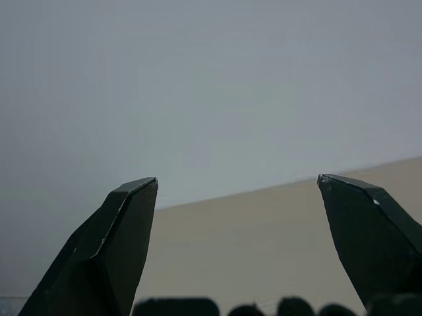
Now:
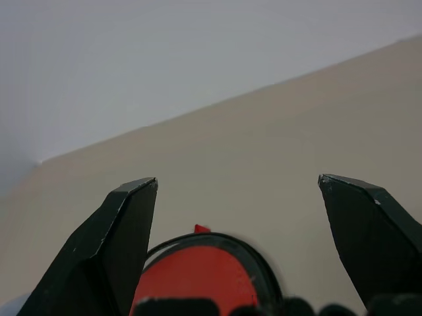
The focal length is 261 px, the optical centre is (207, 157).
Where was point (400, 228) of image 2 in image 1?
on the gripper
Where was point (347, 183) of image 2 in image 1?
on the gripper
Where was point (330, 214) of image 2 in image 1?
on the gripper
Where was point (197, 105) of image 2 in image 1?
[286, 184]
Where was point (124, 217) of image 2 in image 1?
on the gripper
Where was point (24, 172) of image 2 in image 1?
hidden
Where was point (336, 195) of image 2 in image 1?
on the gripper
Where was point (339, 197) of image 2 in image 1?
on the gripper
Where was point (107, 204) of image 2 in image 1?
on the gripper
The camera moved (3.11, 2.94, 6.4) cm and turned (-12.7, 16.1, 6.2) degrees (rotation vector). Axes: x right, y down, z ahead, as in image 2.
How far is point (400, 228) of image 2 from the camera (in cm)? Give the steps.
Match in image 1: it moves with the camera, so can't triangulate
Estimated depth ~ 6.3 cm
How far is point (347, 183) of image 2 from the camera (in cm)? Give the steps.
Match in image 1: it moves with the camera, so can't triangulate
Estimated depth ~ 8.3 cm
